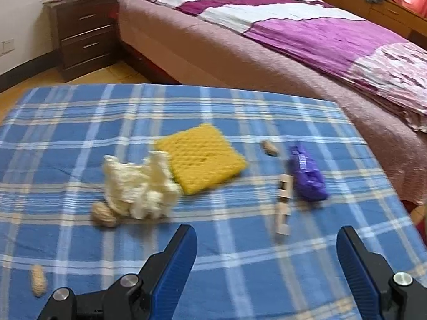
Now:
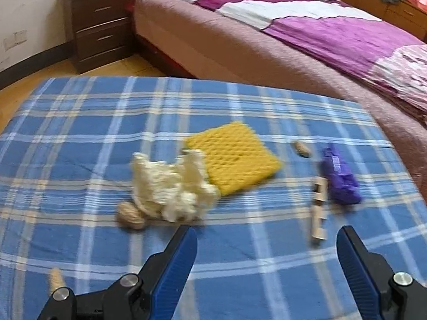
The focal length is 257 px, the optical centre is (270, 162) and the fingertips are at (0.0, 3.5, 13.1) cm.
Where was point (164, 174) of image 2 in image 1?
[132, 175]
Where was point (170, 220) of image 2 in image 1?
[138, 218]
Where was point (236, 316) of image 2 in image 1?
[199, 308]
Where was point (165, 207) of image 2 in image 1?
[133, 205]
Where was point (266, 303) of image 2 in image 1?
[229, 297]
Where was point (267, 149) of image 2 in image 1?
[234, 149]
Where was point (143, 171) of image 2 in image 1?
[113, 172]
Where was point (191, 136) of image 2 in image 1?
[162, 139]
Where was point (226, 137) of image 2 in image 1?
[194, 138]
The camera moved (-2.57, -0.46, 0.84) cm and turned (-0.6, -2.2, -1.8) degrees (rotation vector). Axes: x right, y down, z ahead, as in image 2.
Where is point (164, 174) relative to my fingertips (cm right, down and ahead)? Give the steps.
Match in image 1: (132, 175)
Lens distortion: too large to triangulate
Depth ≈ 19.0 cm
Right of the camera ≈ -8.3 cm
Down from the camera ≈ 0.9 cm
Offset = (right, down, depth) - fingertips = (-8.3, 0.9, 19.0) - (0.0, 3.5, 13.1) = (-8.3, -2.6, 5.9) cm
Between the fingers? no
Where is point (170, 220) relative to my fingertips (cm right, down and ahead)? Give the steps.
Match in image 1: (138, 218)
Lens distortion: too large to triangulate
Depth ≈ 18.3 cm
Right of the camera ≈ -7.7 cm
Down from the camera ≈ 4.5 cm
Offset = (right, down, depth) - fingertips = (-7.7, 4.5, 18.3) - (0.0, 3.5, 13.1) = (-7.7, 1.0, 5.2) cm
Between the fingers? no
